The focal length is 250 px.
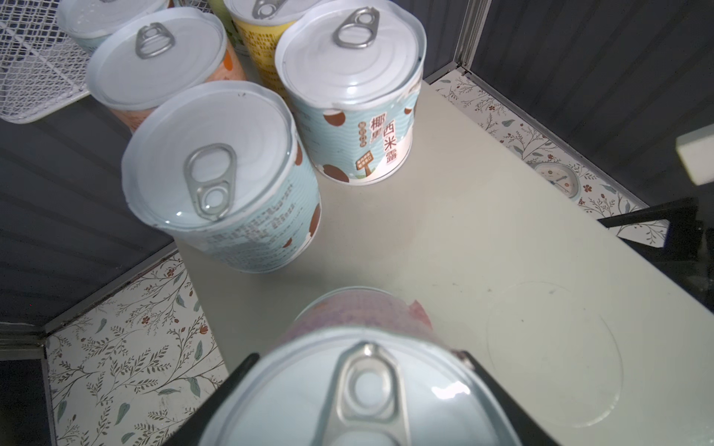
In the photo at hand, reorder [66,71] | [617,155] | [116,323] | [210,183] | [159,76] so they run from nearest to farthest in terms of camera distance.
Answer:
1. [210,183]
2. [159,76]
3. [66,71]
4. [116,323]
5. [617,155]

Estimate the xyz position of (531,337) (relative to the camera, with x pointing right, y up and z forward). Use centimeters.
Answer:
(8.7, -5.3, 12.5)

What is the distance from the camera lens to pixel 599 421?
11.1cm

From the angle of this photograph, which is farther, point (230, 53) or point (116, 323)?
point (116, 323)

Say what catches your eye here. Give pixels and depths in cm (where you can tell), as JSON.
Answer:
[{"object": "counter", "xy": [463, 239], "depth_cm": 14.7}, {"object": "pale blue can", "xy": [216, 181], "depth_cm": 10.3}, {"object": "pink-labelled can", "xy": [359, 390]}]

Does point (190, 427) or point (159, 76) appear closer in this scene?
point (190, 427)

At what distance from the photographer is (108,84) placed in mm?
130

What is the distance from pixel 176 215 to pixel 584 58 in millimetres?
732

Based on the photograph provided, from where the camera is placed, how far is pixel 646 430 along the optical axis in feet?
0.356

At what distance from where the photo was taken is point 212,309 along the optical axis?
0.472ft

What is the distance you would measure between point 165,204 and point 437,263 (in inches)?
5.22

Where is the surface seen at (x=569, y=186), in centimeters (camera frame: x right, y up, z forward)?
(42.1, 6.9, 49.6)

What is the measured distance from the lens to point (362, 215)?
0.159 metres

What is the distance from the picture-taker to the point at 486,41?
0.654 m

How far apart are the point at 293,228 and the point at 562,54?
0.699m

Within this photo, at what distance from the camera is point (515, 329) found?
0.128m

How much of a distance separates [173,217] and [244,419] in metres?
0.073

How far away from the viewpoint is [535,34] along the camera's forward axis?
0.551 metres
